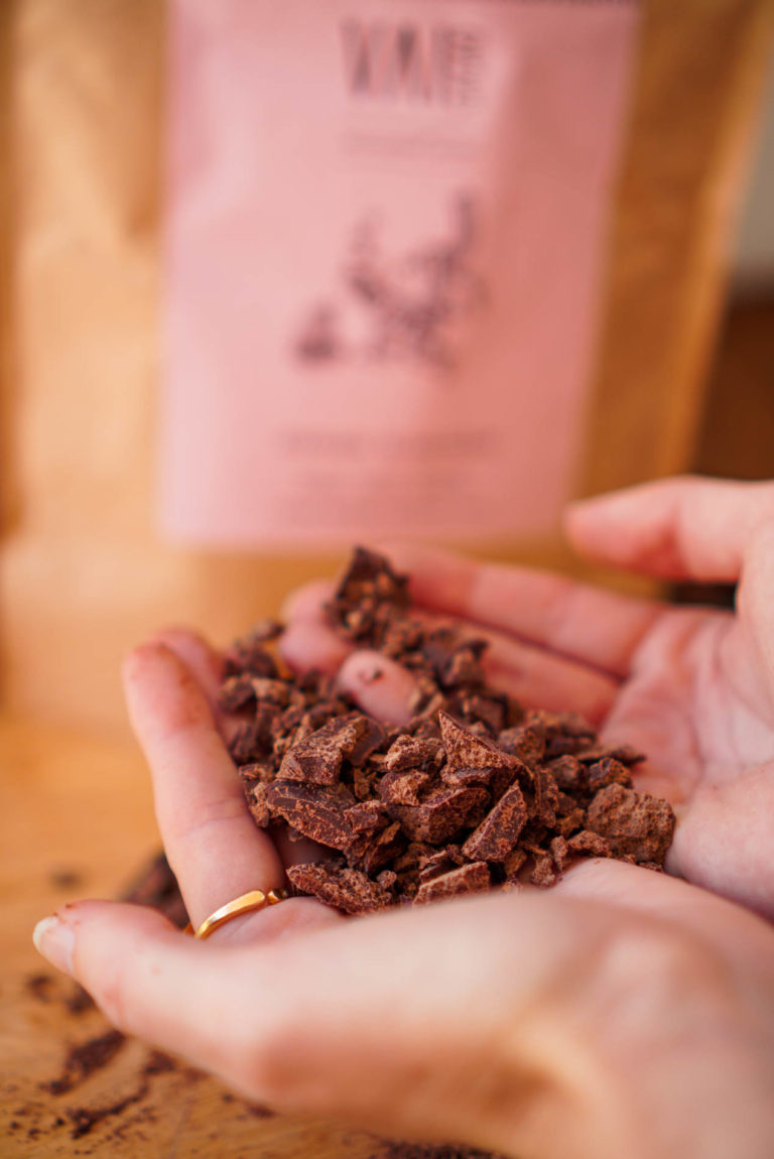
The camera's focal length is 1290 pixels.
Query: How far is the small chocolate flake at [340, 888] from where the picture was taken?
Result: 8.6 inches, roughly.
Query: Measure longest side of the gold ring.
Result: My estimate is 0.7 inches.
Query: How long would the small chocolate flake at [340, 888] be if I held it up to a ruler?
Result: I'd say 0.7 inches.
